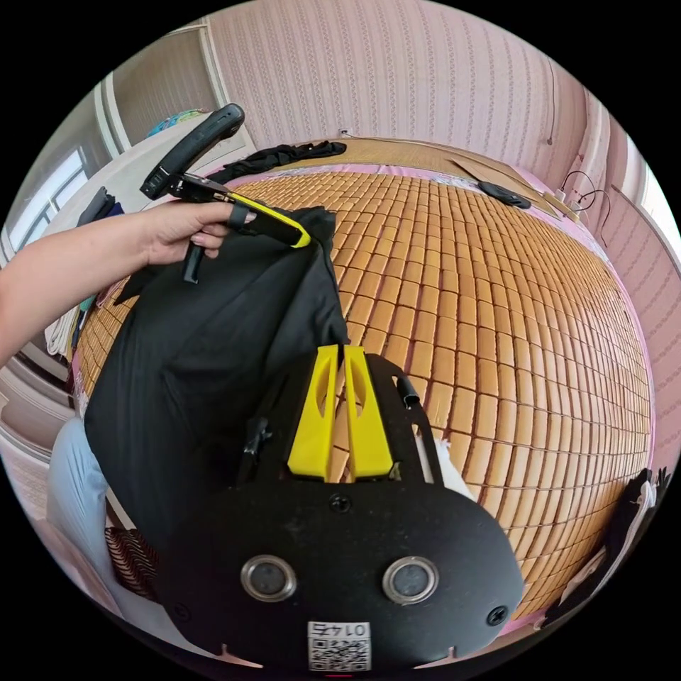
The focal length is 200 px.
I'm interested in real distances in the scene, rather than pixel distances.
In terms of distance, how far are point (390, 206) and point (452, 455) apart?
44.2 centimetres

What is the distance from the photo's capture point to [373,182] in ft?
1.43

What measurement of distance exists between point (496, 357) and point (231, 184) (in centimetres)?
114.2

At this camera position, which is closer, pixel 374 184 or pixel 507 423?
pixel 507 423

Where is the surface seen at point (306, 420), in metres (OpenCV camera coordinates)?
(-0.013, 0.028, 0.073)

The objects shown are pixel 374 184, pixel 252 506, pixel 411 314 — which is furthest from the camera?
pixel 374 184

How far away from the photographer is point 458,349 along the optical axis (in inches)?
7.60

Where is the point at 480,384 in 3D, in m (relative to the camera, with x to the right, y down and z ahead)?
(0.142, 0.038, 0.172)

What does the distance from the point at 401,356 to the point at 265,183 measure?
0.78 metres

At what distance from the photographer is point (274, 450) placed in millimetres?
61

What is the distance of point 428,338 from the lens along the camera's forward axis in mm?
203

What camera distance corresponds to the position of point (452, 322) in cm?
20.9

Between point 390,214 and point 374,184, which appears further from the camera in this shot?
point 374,184

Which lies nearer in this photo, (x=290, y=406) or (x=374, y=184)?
(x=290, y=406)

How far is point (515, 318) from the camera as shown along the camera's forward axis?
201 mm

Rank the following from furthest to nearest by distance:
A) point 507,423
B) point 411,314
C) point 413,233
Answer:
point 413,233 > point 411,314 > point 507,423

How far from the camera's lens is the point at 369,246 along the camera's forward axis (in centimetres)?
28.5

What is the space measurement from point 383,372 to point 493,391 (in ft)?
0.51

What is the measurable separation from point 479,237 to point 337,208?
0.948 feet

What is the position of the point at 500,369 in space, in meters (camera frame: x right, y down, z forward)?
(0.173, 0.025, 0.175)

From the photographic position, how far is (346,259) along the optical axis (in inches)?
10.78

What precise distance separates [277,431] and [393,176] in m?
0.69

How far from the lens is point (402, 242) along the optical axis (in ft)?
0.94
